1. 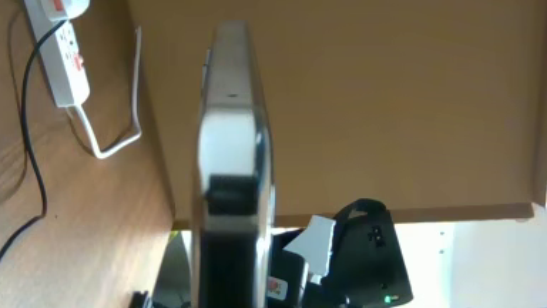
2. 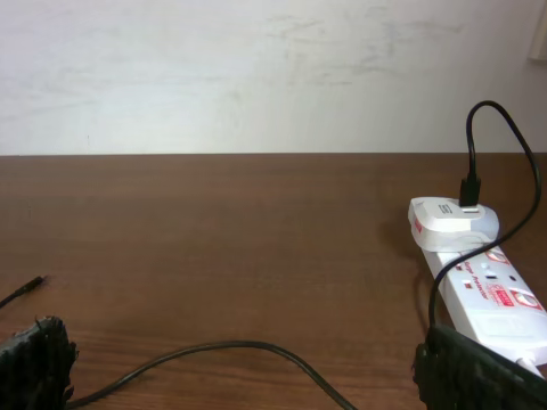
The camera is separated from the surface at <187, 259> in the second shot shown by 0.39 meters.
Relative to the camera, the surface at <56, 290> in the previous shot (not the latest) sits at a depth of 0.48 meters.
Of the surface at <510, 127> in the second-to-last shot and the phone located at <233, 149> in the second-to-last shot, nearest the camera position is the phone located at <233, 149> in the second-to-last shot.
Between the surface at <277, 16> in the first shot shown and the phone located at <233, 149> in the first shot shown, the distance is 0.85 meters.
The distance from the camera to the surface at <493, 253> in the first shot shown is 2.95 meters.
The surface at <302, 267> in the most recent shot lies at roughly 0.38 meters from the camera.
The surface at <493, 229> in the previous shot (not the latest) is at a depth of 2.88 meters.
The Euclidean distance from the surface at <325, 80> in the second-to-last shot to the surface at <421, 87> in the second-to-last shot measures 0.18 meters.
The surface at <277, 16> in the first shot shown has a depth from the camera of 0.88 meters.
